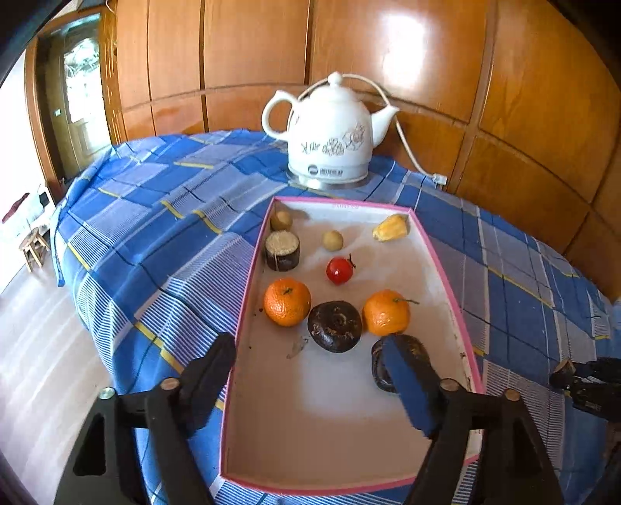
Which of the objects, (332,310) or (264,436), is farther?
(332,310)

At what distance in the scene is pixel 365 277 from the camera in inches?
9.80

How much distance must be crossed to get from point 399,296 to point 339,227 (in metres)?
0.145

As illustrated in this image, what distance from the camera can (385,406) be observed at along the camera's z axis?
15.8 centimetres

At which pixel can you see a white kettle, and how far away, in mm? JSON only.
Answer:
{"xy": [330, 135], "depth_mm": 320}

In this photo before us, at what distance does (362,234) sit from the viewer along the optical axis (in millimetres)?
297

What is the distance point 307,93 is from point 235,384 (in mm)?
599

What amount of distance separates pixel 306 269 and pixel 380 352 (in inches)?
4.70

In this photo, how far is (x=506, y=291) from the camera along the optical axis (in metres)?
0.257

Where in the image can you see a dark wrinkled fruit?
(411, 345)

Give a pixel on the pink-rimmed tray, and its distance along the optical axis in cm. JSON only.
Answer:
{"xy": [248, 295], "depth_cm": 19.6}

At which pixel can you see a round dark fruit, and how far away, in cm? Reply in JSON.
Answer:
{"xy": [334, 326], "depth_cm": 17.7}

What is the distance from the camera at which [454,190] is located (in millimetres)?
456

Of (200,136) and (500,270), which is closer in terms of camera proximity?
(500,270)

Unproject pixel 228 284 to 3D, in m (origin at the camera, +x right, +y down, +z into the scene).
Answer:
(-0.079, 0.013, 0.225)

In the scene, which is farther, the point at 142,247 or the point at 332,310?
the point at 142,247

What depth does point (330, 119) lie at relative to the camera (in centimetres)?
30.8

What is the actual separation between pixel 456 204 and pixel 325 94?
325 millimetres

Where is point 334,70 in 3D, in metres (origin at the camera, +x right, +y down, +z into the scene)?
(0.058, -0.454, 0.396)

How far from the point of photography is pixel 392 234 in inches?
10.93

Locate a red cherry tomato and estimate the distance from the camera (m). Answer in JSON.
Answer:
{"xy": [339, 270], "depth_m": 0.227}

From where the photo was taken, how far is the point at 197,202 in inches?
13.21
